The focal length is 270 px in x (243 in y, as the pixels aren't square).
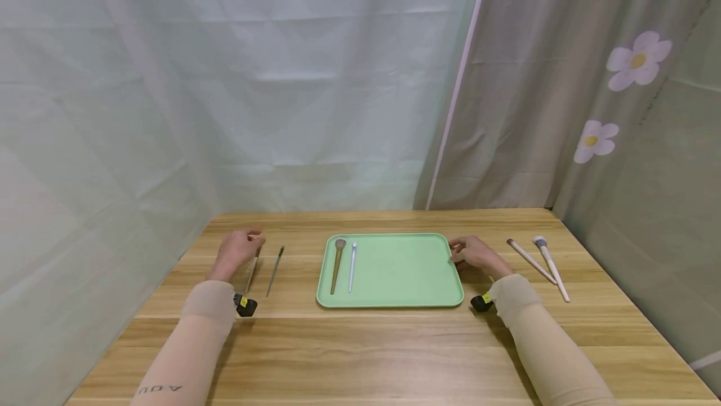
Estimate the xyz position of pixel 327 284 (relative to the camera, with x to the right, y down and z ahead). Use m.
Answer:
(-0.096, 0.195, 0.579)

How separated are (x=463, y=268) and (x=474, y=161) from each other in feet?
0.989

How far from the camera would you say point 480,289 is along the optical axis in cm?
55.7

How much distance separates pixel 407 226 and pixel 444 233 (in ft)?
0.323

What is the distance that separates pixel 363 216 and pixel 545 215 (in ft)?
1.734

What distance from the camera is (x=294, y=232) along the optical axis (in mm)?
729

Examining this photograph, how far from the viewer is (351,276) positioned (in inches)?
23.39

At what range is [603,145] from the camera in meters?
0.611

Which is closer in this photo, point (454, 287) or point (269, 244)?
point (454, 287)

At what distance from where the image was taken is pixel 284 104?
1.988 ft

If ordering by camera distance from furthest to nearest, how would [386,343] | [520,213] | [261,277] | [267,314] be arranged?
[520,213], [261,277], [267,314], [386,343]

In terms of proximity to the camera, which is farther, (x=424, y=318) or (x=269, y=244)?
(x=269, y=244)

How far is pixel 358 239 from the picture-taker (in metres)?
0.687

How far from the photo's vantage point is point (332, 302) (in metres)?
0.541

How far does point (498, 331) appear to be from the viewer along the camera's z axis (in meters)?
0.493

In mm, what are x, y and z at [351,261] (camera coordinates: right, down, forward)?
(-49, 153, 628)

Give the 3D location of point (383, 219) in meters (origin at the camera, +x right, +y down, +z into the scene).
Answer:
(0.033, 0.051, 0.753)

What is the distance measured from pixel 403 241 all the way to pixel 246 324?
1.280 feet

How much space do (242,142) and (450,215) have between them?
592mm

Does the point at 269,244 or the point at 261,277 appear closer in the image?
the point at 261,277

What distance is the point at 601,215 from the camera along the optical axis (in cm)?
62.5

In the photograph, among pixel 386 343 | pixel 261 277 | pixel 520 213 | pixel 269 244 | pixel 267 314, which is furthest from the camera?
pixel 520 213

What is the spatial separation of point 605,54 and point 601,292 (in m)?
0.537
